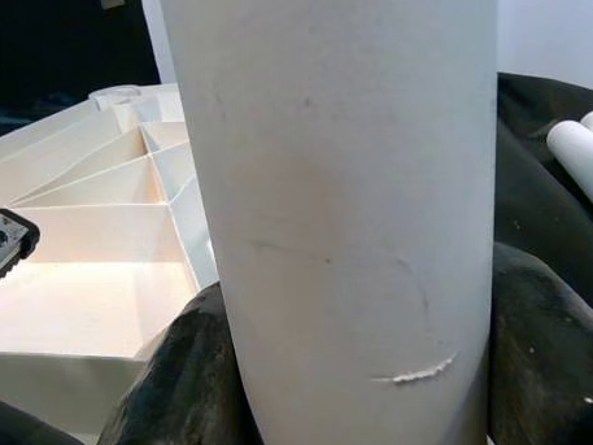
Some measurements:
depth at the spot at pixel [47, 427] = 11.0 cm
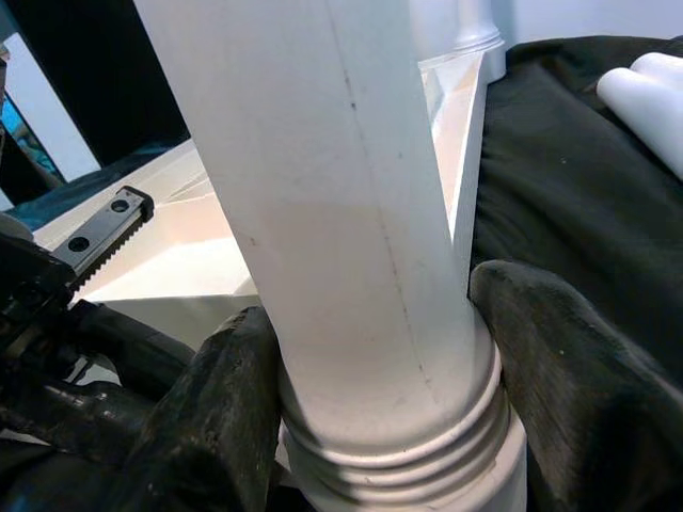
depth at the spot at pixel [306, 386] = 7.6 cm
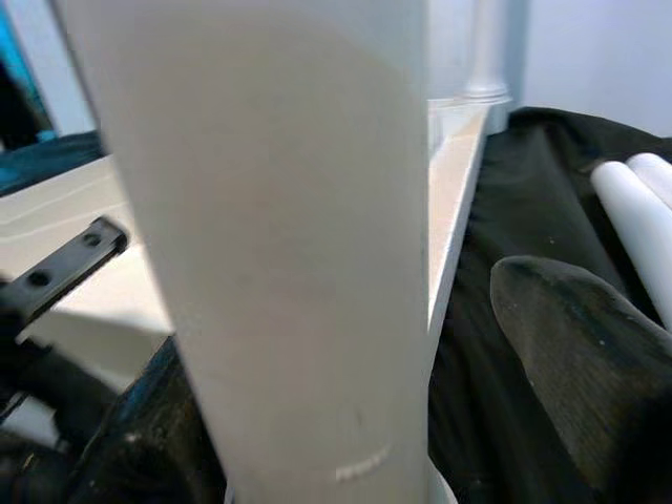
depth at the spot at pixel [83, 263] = 11.6 cm
